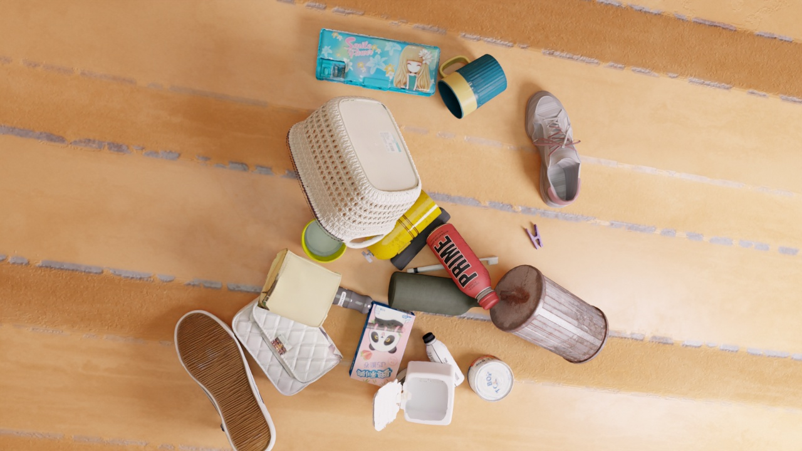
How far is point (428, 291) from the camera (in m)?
1.075
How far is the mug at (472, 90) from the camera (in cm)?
108.9
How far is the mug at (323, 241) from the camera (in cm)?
105.3
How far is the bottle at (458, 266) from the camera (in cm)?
107.7
